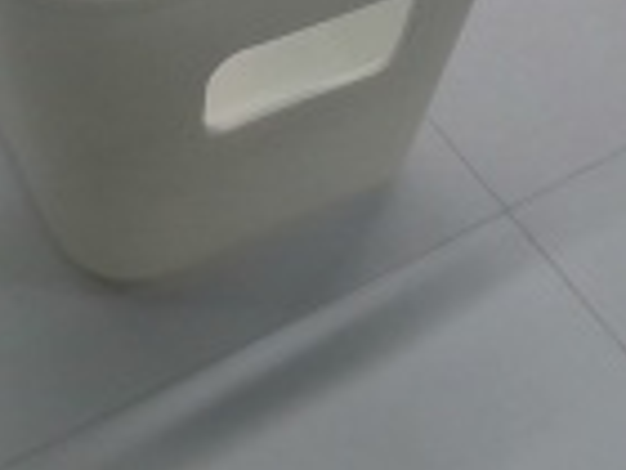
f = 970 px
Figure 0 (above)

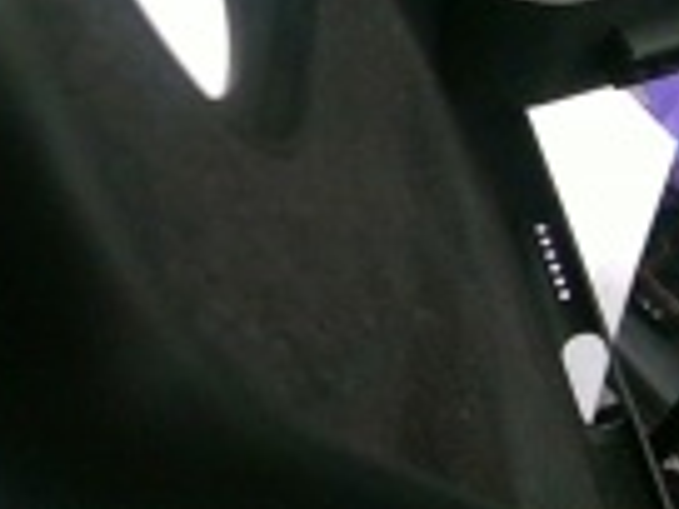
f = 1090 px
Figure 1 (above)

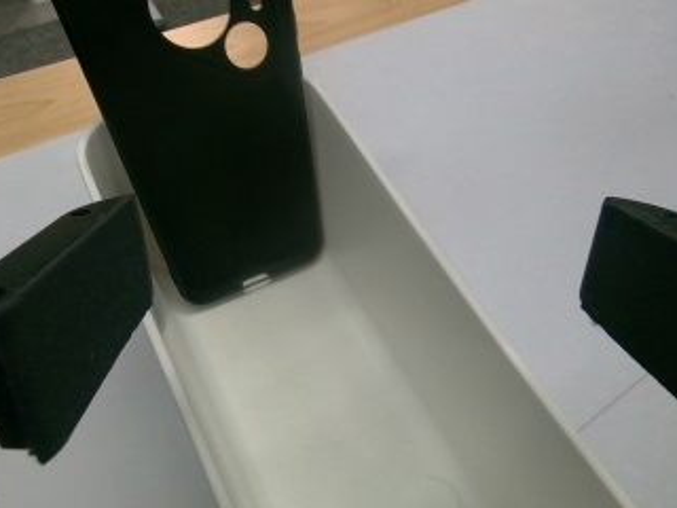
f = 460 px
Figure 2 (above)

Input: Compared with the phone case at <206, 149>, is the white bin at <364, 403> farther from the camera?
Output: Yep
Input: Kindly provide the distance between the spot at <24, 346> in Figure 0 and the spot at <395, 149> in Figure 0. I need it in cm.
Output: 9.2 centimeters
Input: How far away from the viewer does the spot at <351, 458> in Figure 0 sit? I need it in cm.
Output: 19.8 centimeters
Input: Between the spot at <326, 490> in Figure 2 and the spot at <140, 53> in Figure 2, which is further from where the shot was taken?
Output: The spot at <326, 490> in Figure 2
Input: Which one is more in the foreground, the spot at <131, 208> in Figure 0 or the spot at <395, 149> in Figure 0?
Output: The spot at <131, 208> in Figure 0
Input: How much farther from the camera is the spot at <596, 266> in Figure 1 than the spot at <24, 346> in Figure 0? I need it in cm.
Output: 20.4 centimeters
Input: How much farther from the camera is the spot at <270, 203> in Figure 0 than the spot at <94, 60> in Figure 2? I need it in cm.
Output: 5.3 centimeters
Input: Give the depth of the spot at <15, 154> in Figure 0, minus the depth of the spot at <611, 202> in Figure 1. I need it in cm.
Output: -22.6 centimeters
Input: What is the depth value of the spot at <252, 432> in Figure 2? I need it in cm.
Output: 20.9 centimeters
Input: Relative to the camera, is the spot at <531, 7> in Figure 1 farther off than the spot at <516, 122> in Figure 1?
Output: Nope
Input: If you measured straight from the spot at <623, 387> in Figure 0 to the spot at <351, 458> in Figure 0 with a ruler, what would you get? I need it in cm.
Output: 6.3 centimeters
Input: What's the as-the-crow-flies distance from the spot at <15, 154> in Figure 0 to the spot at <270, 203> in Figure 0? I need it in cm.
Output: 6.1 centimeters
